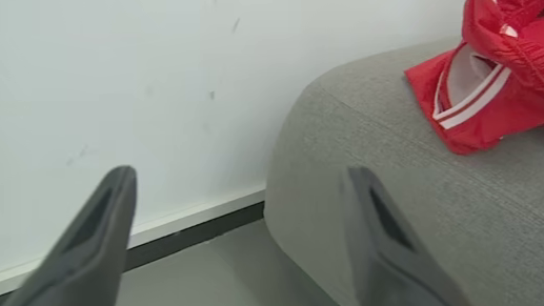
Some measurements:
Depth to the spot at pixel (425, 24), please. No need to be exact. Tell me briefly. Seen from the camera, the spot at pixel (425, 24) lies at a depth of 93 cm.
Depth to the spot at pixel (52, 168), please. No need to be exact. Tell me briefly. Seen from the camera, the spot at pixel (52, 168) lies at a depth of 61 cm.
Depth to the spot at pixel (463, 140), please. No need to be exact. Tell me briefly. Seen from the camera, the spot at pixel (463, 140) lies at a depth of 47 cm.
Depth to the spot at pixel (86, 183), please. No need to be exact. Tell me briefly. Seen from the camera, the spot at pixel (86, 183) lies at a depth of 65 cm.
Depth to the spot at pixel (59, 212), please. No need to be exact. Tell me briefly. Seen from the camera, the spot at pixel (59, 212) lies at a depth of 64 cm.
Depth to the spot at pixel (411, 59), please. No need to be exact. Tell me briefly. Seen from the camera, the spot at pixel (411, 59) lies at a depth of 63 cm.
